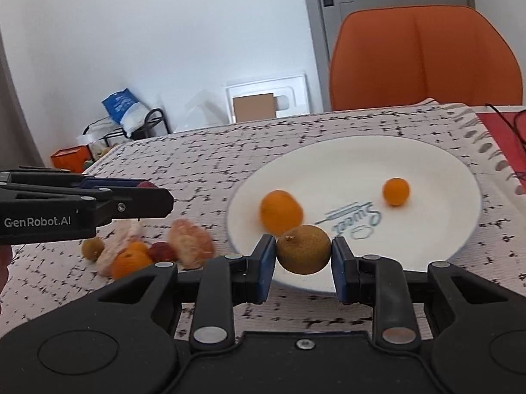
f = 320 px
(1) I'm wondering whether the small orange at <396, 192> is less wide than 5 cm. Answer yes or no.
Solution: yes
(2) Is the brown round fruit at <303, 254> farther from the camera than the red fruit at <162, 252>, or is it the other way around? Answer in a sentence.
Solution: Between the red fruit at <162, 252> and the brown round fruit at <303, 254>, the one that lies farther from the camera is the red fruit.
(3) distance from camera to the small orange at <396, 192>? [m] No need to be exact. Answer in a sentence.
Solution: In this image, the depth of the small orange at <396, 192> is roughly 0.27 m.
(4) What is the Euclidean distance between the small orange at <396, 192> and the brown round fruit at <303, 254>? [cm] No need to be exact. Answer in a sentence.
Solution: Measured point to point, the small orange at <396, 192> and the brown round fruit at <303, 254> are 17 cm apart.
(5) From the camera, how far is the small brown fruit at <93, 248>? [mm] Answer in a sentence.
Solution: The z-distance from the camera to the small brown fruit at <93, 248> is 272 mm.
